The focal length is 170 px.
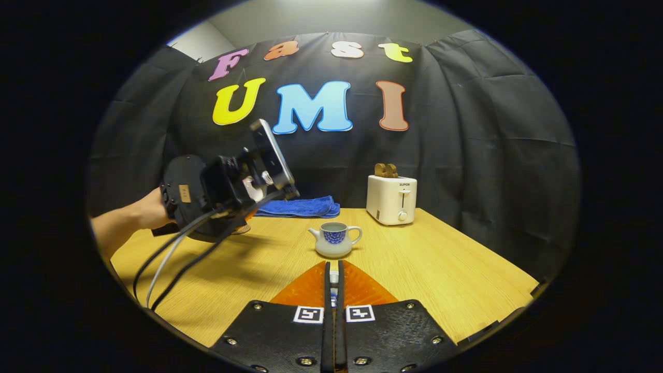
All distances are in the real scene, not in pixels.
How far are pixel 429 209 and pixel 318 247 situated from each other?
632 mm

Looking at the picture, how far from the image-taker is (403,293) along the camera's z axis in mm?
190

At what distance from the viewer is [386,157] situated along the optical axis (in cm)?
69.3

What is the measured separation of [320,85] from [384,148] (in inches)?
18.04

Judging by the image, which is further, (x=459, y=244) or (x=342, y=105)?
(x=342, y=105)

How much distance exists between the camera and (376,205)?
1.797 ft

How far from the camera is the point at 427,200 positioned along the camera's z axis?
2.323ft

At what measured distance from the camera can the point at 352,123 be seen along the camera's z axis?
664mm

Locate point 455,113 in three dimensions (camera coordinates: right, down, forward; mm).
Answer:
(608, -431, 559)

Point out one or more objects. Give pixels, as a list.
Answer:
- teapot lid [334,280]

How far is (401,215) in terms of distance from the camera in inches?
18.70

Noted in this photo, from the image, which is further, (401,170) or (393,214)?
(401,170)

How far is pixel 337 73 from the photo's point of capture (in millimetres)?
621

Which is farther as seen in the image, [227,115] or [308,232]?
[227,115]

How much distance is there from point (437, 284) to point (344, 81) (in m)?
0.90

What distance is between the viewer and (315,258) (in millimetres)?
318

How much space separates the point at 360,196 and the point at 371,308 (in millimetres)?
664

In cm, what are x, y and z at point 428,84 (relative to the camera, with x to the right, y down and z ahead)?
(52.9, -66.8, 61.2)
